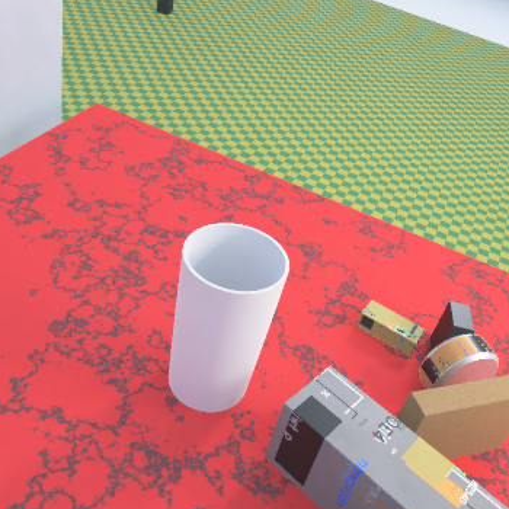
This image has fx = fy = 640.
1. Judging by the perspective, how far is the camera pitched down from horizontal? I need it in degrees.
39°
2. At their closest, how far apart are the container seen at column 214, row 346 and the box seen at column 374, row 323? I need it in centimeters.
16.4 centimeters
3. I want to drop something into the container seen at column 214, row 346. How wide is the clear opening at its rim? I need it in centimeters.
9.0 centimeters
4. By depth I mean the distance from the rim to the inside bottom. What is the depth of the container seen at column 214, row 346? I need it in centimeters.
16.5 centimeters
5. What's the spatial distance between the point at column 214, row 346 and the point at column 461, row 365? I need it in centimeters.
26.8 centimeters
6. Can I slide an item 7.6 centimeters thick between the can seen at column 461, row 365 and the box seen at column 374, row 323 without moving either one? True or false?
False
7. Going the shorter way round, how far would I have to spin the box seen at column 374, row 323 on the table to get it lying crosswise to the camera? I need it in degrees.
33°
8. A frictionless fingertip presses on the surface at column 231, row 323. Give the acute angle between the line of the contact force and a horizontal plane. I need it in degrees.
2°
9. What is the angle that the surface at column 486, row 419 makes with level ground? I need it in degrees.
90°
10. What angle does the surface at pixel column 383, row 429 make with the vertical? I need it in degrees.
90°
